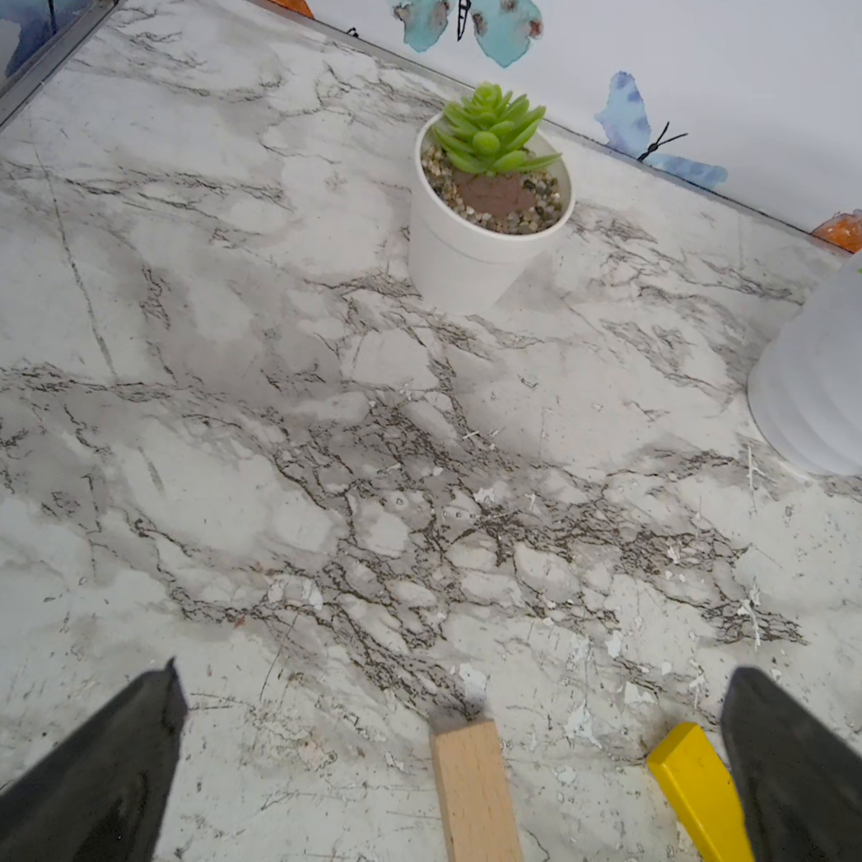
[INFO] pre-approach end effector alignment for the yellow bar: right 120 mm / down 191 mm
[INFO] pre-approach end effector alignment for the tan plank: right 13 mm / down 167 mm
